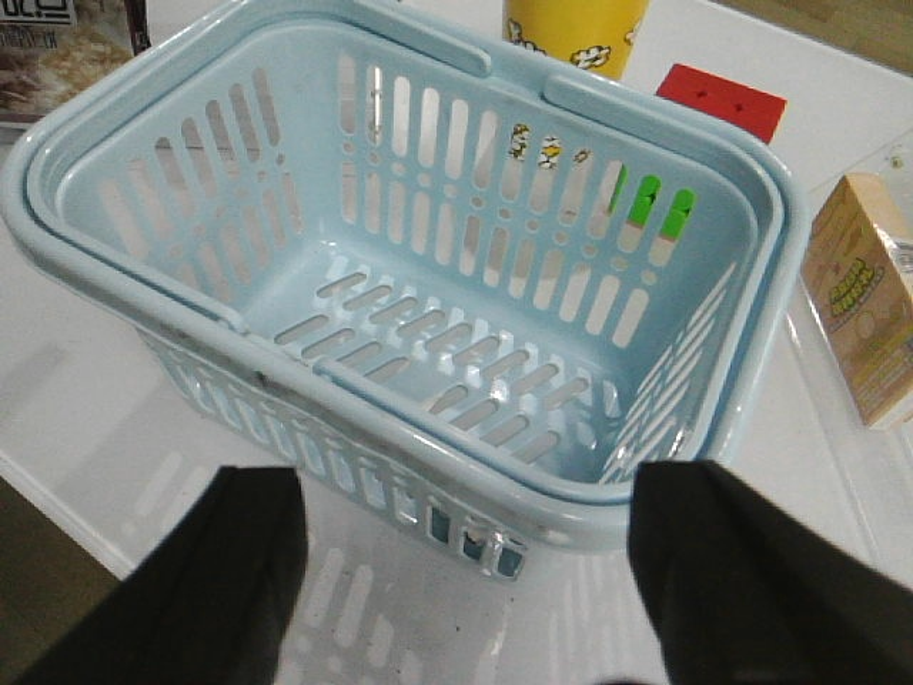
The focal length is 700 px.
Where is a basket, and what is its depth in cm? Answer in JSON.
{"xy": [474, 277], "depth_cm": 48.0}
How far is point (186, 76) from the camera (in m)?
0.356
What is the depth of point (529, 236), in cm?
43.0
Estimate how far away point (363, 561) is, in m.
0.391
